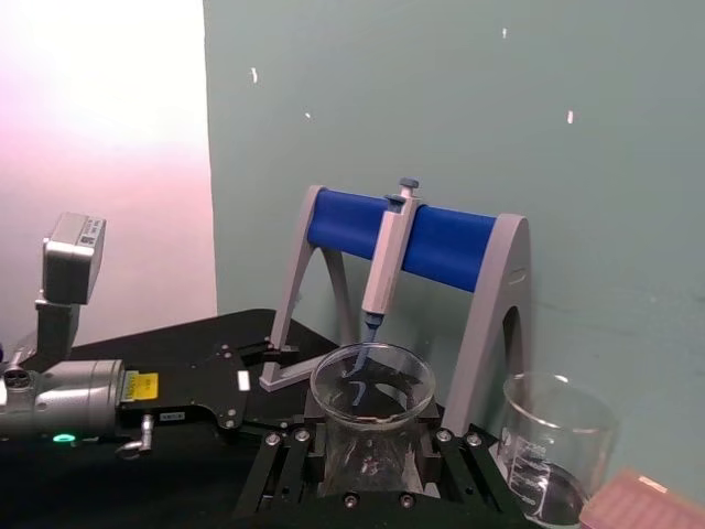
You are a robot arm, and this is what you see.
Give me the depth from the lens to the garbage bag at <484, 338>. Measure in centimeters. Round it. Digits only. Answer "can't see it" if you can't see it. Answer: can't see it
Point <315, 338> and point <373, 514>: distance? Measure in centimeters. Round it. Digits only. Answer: 65
